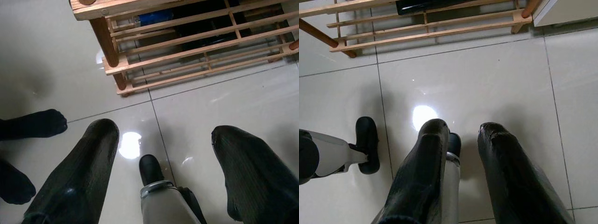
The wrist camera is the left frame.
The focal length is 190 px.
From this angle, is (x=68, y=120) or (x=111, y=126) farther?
(x=68, y=120)

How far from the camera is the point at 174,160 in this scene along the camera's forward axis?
2.138ft

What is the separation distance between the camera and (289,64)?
70.3 cm

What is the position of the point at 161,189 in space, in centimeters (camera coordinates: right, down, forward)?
(1.6, 12.4, 30.1)

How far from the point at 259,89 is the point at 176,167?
0.412 meters

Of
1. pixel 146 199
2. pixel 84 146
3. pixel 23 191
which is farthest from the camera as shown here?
pixel 23 191

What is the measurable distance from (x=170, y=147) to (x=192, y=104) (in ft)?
0.561

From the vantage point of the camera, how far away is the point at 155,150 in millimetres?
658

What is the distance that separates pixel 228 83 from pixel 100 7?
565 mm

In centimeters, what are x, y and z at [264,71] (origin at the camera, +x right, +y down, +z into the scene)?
(41.9, -14.7, 69.9)

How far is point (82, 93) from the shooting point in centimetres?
67.9

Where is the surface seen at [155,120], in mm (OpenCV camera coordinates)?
(17, 31, 674)

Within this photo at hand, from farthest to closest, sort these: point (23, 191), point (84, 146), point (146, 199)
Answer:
point (23, 191) → point (146, 199) → point (84, 146)

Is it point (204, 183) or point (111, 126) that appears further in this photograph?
point (204, 183)

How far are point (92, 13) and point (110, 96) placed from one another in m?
0.441

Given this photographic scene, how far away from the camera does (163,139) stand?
0.665 m

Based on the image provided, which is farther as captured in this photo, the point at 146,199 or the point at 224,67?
the point at 224,67

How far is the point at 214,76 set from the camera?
69.4 cm

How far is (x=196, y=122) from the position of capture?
674 millimetres

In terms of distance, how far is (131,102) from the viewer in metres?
0.678

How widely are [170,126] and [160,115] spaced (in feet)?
0.176

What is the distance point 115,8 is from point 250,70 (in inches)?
24.01

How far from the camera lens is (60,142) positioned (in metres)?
0.645
